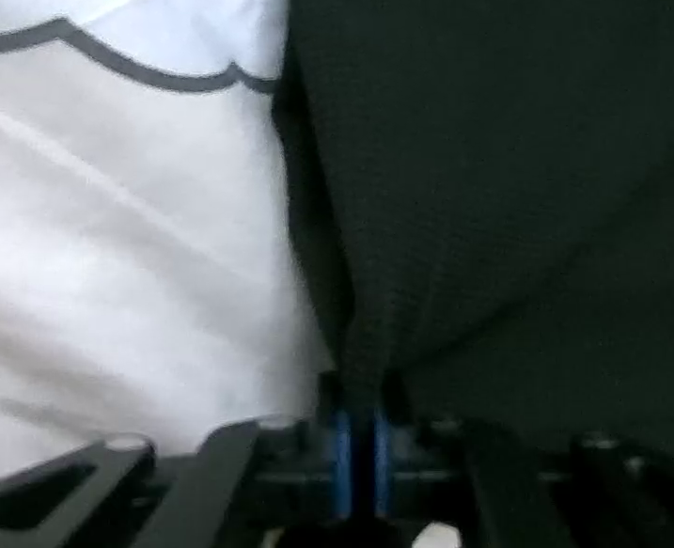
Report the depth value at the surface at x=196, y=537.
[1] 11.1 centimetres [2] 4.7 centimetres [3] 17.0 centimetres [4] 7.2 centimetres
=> 4
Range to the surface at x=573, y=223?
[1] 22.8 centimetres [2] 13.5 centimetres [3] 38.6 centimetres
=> 1
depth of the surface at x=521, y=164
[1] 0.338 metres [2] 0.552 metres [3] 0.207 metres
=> 3
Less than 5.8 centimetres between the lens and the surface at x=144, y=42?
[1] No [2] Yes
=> 1
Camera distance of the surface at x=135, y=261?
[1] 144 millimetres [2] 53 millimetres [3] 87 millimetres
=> 1
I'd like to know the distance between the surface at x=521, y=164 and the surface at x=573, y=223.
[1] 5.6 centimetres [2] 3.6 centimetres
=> 2
